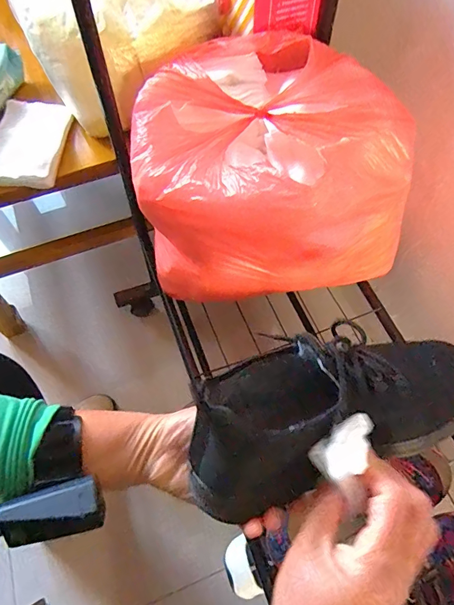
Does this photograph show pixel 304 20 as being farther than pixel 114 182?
No

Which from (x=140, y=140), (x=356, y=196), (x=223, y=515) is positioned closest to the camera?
(x=223, y=515)

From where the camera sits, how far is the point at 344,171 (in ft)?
1.362

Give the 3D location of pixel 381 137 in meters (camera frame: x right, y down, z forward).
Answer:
(0.165, -0.176, 0.441)

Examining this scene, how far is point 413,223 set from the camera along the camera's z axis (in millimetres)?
651

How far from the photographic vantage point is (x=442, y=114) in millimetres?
535

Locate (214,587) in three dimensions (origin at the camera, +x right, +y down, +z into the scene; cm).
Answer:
(-2.0, 47.0, 68.4)

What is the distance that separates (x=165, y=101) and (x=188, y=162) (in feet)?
0.324

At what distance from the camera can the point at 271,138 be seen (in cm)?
49.4

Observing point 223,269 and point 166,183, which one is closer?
point 166,183

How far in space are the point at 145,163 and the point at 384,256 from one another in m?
0.329

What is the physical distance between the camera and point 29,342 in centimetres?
93.1

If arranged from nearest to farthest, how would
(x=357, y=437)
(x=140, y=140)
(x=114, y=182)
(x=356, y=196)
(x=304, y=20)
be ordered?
(x=357, y=437), (x=356, y=196), (x=140, y=140), (x=304, y=20), (x=114, y=182)

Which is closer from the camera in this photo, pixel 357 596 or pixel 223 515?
pixel 357 596

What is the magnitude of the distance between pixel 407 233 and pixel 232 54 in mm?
380

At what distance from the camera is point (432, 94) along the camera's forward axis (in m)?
0.534

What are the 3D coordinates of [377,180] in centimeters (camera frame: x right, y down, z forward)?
(15.8, -12.8, 43.6)

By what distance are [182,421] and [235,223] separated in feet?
0.660

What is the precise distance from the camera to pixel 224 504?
0.297m

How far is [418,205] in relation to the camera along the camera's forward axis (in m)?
0.626

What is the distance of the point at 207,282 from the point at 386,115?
28.4cm

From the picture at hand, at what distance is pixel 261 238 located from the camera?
0.442 meters

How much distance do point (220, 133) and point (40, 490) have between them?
375mm
